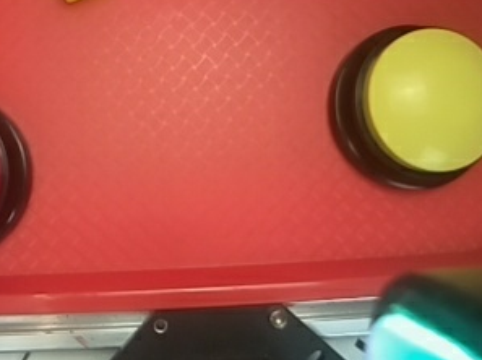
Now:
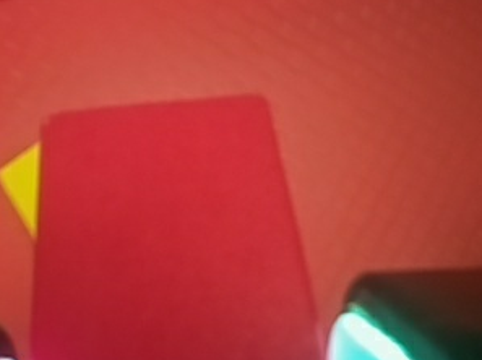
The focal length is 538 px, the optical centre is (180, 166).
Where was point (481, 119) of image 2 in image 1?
out of view
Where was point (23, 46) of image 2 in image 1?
out of view
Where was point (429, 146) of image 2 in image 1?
out of view
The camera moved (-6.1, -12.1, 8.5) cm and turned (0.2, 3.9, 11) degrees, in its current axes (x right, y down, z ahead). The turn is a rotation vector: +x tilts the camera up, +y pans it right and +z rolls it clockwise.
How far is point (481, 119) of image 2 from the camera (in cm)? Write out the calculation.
In image 1: out of view, so can't triangulate
Depth by eye: about 21.3 cm
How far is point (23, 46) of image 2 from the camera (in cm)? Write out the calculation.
In image 1: out of view, so can't triangulate
Depth by eye: about 20.3 cm
